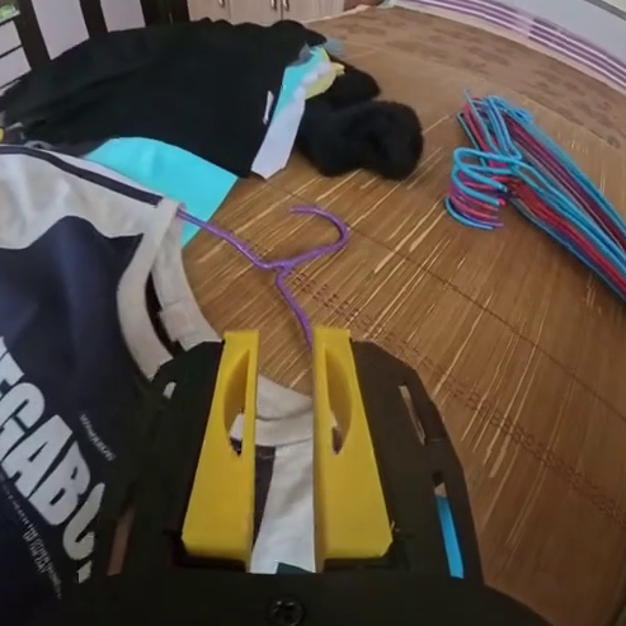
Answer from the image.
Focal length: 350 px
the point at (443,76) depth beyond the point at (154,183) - 0.481 meters.
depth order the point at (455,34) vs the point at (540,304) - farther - The point at (455,34).
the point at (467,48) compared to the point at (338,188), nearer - The point at (338,188).
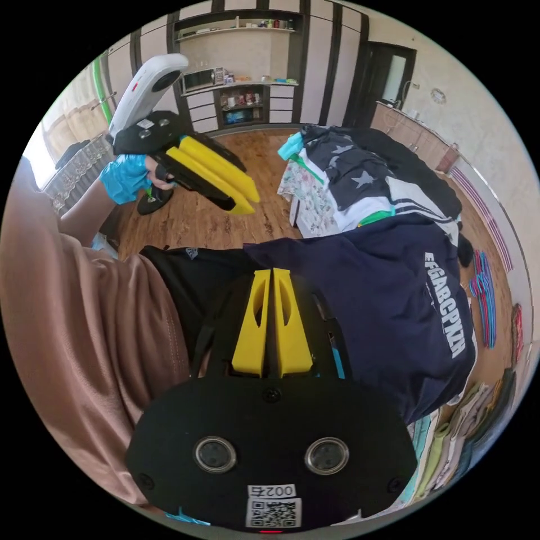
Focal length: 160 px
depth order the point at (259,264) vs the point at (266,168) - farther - The point at (266,168).
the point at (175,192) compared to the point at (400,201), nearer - The point at (400,201).
